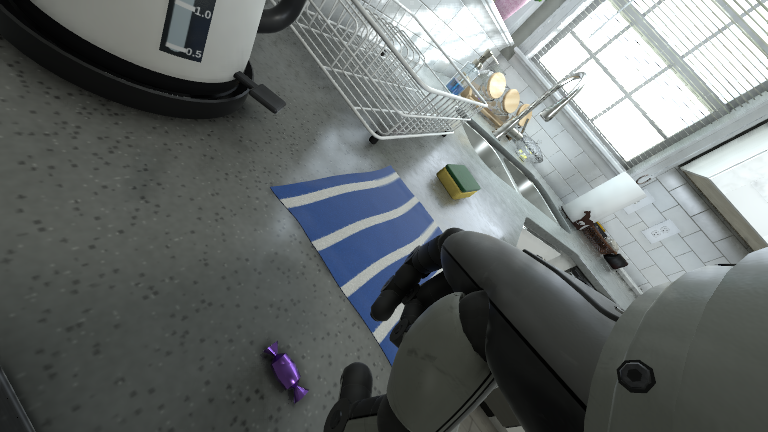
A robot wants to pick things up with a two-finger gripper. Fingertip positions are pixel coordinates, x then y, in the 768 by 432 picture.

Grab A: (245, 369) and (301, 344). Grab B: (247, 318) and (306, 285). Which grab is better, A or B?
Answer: A

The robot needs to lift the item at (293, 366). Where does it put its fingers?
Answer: [[258, 392], [304, 356]]

